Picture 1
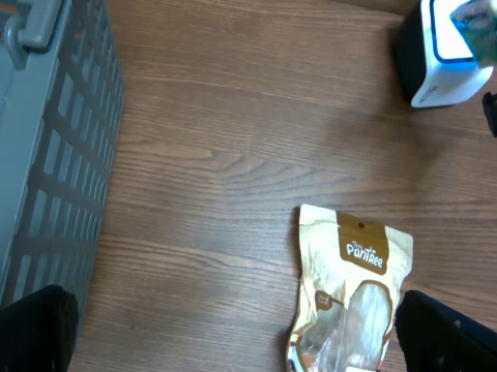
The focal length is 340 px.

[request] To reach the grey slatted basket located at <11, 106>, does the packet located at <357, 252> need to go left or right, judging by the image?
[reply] left
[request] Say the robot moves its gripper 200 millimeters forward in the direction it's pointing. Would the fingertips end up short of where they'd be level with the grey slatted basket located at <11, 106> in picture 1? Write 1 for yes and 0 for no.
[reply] 0
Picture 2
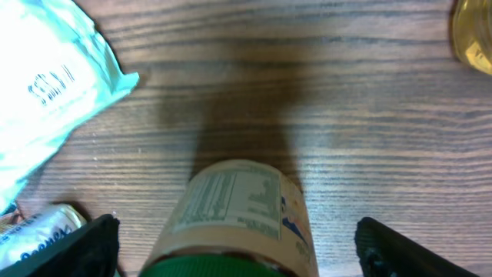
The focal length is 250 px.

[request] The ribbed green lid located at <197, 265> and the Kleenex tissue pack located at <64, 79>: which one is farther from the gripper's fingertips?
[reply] Kleenex tissue pack
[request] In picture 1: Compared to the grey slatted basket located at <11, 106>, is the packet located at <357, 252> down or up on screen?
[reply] down
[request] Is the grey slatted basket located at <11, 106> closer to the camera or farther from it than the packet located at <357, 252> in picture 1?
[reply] closer
